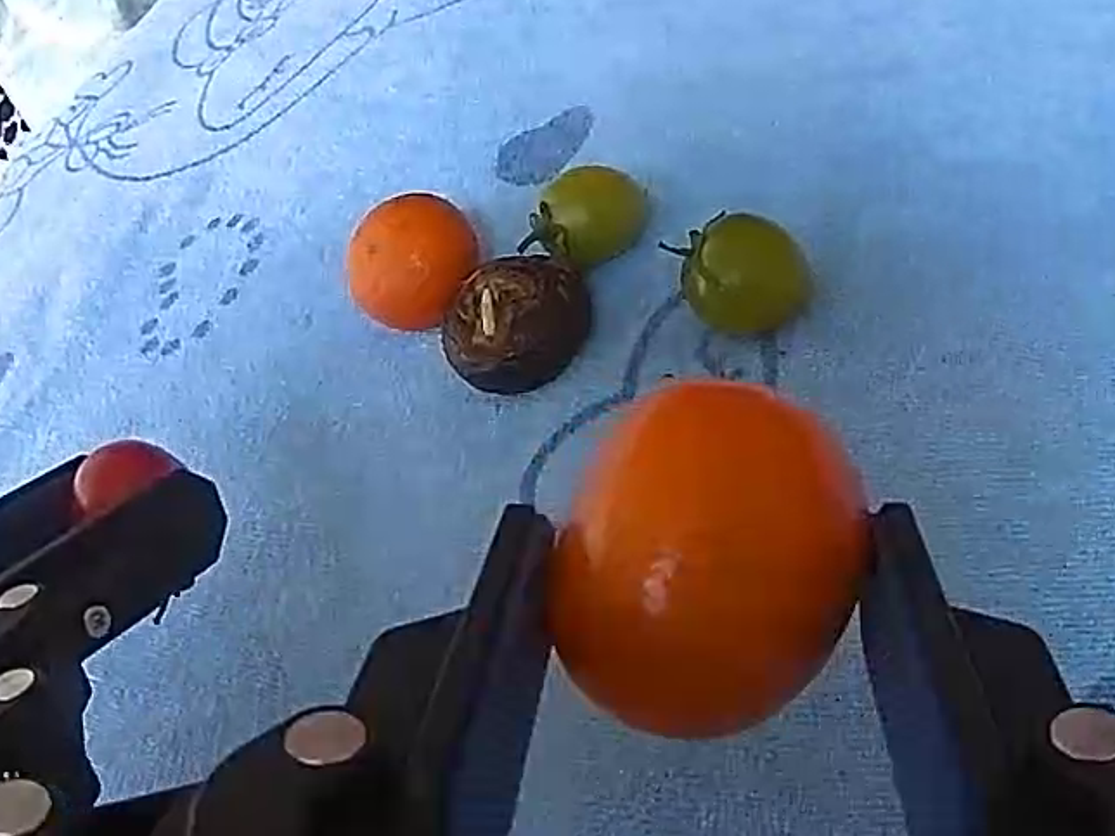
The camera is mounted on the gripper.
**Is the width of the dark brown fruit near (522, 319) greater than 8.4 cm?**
No

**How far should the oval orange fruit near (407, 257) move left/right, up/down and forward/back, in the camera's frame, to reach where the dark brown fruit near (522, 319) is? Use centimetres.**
3.5 right / 1.6 down / 1.8 back

